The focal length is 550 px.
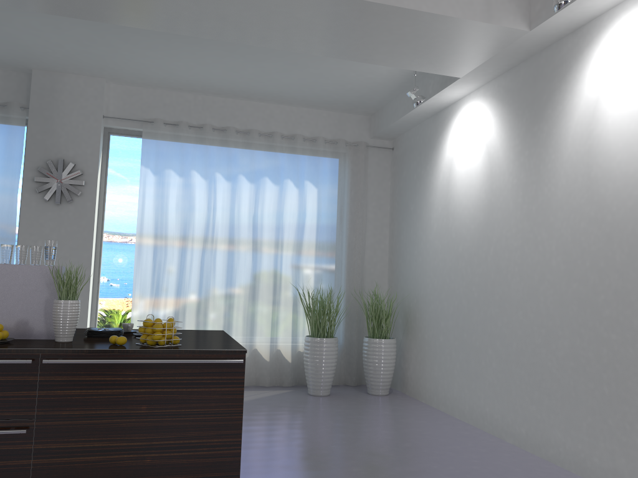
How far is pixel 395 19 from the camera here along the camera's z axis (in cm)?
404

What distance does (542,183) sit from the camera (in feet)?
14.3

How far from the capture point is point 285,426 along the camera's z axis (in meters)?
4.83

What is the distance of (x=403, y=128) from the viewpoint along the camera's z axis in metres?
6.78

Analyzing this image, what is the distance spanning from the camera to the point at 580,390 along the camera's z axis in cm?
384

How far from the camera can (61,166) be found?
6.05 meters

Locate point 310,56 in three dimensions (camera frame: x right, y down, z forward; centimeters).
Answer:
(-8, -181, 549)

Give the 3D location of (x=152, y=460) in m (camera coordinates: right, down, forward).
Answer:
(-0.91, 1.22, 3.03)

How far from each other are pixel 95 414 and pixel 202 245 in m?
3.64

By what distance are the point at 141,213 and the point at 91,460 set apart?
12.6ft

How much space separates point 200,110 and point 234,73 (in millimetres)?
915

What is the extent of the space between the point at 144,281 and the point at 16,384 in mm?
3497

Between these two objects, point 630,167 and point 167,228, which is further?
point 167,228

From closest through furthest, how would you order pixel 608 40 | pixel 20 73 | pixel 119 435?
1. pixel 119 435
2. pixel 608 40
3. pixel 20 73

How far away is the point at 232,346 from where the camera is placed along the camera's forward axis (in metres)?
3.35

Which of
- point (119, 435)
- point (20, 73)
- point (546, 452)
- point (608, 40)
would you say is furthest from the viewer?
point (20, 73)

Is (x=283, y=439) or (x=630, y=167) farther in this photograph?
(x=283, y=439)

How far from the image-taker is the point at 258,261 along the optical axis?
6732 mm

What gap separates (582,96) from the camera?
3992mm

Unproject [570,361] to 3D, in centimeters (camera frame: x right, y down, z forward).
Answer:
(180, 88, 396)

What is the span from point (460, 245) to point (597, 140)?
1909 millimetres

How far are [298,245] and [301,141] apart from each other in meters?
1.31

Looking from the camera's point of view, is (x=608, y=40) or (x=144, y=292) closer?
(x=608, y=40)
